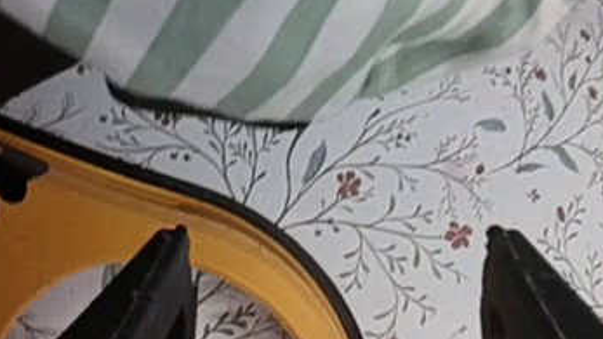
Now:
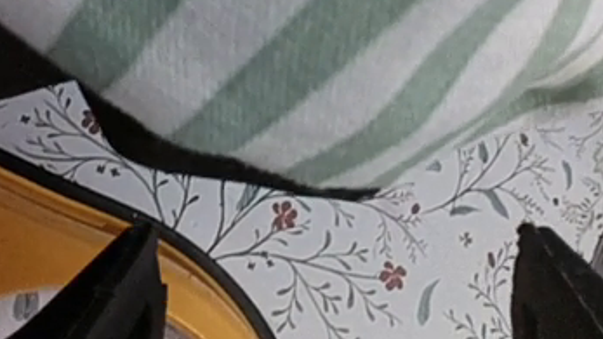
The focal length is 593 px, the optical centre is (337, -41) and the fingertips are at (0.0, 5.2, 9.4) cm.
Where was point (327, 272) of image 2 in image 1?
[392, 234]
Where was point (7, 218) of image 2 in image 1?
[87, 203]
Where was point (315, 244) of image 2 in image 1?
[380, 209]
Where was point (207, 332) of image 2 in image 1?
[274, 297]
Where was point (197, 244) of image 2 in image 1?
[265, 216]
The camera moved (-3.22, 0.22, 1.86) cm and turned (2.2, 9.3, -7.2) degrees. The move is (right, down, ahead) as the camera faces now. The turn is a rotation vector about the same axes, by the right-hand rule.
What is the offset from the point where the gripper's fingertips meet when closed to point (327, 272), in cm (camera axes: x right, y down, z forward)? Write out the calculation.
In image 1: (392, 234)
Lens distortion: large, but it has little effect on this depth
Without the rotation = (392, 234) rotated by (-2.2, -9.3, 7.2) degrees = (259, 262)
Parallax in x = 259 − 327 = -68 px
Pixels from centre = 259 − 337 = -78 px
Depth = (focal length × move right − pixels from centre × move ahead) ÷ parallax = (593 × (-3.22) − (-78) × 1.86) ÷ (-68) = (-1909.46 − (-145.08)) ÷ (-68) = -1764.38 ÷ (-68) = 25.9 cm
Right of the camera ≈ -0.5 cm
Down from the camera ≈ 15.1 cm
From the fingertips = (right, down, depth) − fingertips = (-0.5, 15.1, 25.9) − (0.0, 5.2, 9.4) = (-0.5, 9.9, 16.5) cm
Between the fingers? no
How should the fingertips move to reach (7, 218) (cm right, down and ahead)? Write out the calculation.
In image 1: (87, 203)
Lens distortion: too large to triangulate
Depth ≈ 16.0 cm
Right of the camera ≈ -10.7 cm
Down from the camera ≈ 8.4 cm
From the fingertips = (right, down, depth) − fingertips = (-10.7, 8.4, 16.0) − (0.0, 5.2, 9.4) = (-10.7, 3.2, 6.6) cm
Between the fingers? no
